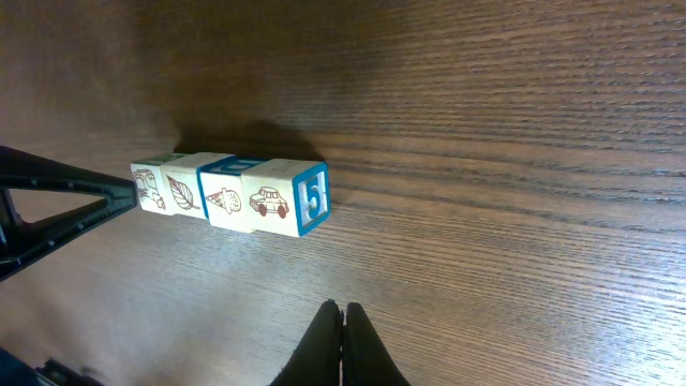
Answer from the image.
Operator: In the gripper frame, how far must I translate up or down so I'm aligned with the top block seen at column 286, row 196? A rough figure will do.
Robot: 5 mm up
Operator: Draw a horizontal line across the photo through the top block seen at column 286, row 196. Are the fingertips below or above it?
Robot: below
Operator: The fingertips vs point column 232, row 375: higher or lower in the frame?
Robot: higher
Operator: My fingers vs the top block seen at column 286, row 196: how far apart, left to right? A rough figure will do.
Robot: 24 mm to the left
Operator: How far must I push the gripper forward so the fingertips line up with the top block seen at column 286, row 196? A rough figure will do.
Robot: ~67 mm
